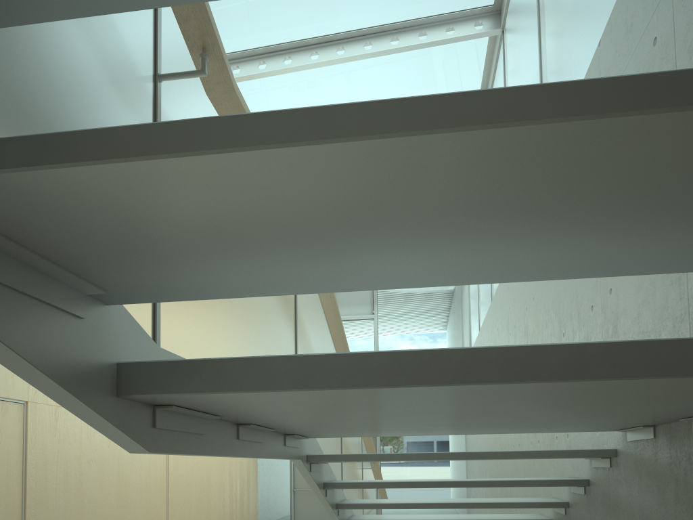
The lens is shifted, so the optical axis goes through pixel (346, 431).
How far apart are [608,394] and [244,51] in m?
6.86

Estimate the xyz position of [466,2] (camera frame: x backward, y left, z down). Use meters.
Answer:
(-5.99, -1.25, -4.48)

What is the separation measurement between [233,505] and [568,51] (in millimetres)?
9474

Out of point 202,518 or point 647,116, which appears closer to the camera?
point 647,116

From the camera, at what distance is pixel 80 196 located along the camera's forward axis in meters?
0.66

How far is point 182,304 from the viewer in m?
1.51

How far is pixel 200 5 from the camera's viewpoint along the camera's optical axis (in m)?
1.29

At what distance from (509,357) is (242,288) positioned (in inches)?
19.4

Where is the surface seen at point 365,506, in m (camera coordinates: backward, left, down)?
(-3.86, -0.13, 0.50)

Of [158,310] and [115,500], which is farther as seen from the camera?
[115,500]

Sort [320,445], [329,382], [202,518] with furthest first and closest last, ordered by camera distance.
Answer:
[202,518]
[320,445]
[329,382]

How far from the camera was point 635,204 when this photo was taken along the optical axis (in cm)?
71

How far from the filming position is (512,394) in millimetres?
1189

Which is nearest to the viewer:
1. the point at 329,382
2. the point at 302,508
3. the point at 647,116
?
the point at 647,116

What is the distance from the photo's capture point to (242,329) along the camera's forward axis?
6.59ft

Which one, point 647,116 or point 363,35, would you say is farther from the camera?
point 363,35

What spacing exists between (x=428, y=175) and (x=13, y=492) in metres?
5.79

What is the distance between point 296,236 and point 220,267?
6.9 inches

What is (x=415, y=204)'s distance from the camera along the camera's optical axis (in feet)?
2.29

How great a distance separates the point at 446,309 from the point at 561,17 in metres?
9.19

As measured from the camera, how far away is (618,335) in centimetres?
269

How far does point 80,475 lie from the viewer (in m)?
6.38

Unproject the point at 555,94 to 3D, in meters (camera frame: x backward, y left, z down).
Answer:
(-0.53, -0.19, -0.31)
